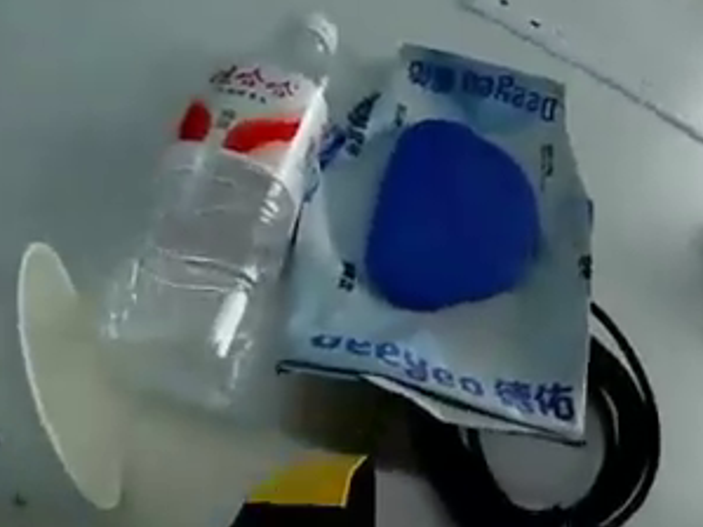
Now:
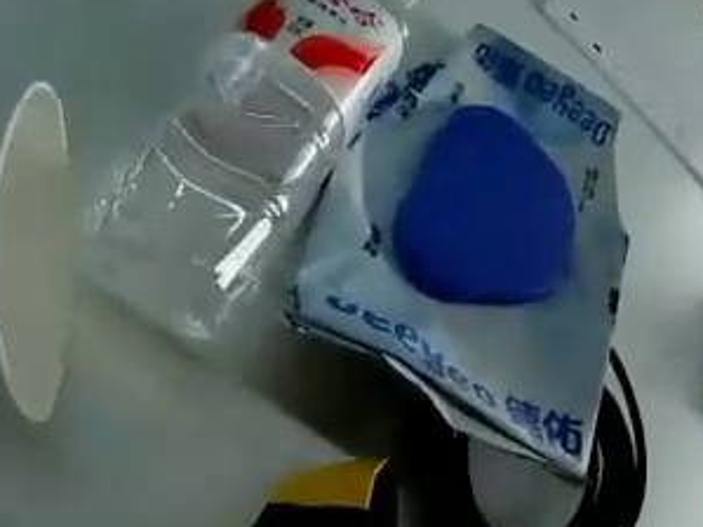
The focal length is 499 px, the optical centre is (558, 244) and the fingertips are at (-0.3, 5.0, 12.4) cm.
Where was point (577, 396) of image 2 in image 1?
[564, 365]
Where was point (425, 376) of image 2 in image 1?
[409, 384]
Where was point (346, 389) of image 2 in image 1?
[359, 409]
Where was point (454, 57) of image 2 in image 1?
[391, 83]
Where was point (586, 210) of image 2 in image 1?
[547, 187]
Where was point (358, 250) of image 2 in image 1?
[334, 289]
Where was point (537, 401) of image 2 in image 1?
[526, 378]
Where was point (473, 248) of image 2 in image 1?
[441, 255]
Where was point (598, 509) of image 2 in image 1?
[621, 457]
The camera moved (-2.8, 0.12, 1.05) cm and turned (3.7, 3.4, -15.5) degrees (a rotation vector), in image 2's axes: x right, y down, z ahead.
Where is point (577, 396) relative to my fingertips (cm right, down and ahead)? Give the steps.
Same point in image 1: (564, 365)
Lens distortion: small
With the camera's turn undone = (564, 365) rotated by (-3.7, -3.4, 15.5) degrees = (497, 393)
Disparity in x = 497 - 577 = -80 px
Pixels from centre = 497 - 558 = -61 px
Depth = (focal length · move right - pixels from centre · move ahead) / disparity = (499 · (-2.8) - (-61) · 1.05) / (-80) = (-1397.2 - (-64.05)) / (-80) = -1333.15 / (-80) = 16.7 cm
Right of the camera ≈ 0.7 cm
Down from the camera ≈ 5.3 cm
Offset = (right, down, depth) - fingertips = (0.7, 5.3, 16.7) - (-0.3, 5.0, 12.4) = (1.0, 0.3, 4.3) cm
Between the fingers? no
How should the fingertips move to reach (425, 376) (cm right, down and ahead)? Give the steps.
Same point in image 1: (409, 384)
Lens distortion: small
With the camera's turn undone = (409, 384) rotated by (-3.7, -3.4, 15.5) degrees = (335, 371)
Disparity in x = 335 - 425 = -90 px
Pixels from centre = 335 - 558 = -223 px
Depth = (focal length · move right - pixels from centre · move ahead) / disparity = (499 · (-2.8) - (-223) · 1.05) / (-90) = (-1397.2 - (-234.15)) / (-90) = -1163.05 / (-90) = 12.9 cm
Right of the camera ≈ -3.7 cm
Down from the camera ≈ 3.6 cm
Offset = (right, down, depth) - fingertips = (-3.7, 3.6, 12.9) - (-0.3, 5.0, 12.4) = (-3.4, -1.4, 0.5) cm
Between the fingers? maybe
